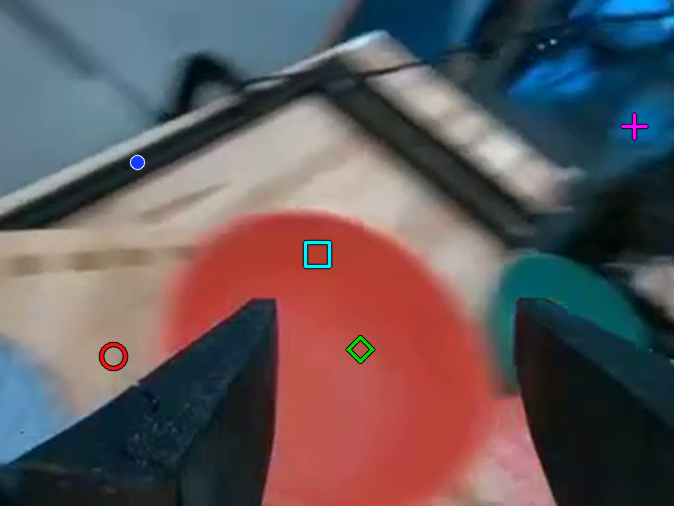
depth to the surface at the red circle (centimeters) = 34.9
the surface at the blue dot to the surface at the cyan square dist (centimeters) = 33.9
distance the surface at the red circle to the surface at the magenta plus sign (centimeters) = 269.2
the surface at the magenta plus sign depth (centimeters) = 265.7
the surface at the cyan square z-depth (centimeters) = 34.8
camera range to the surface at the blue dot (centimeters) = 62.7
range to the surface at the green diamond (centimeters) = 36.7
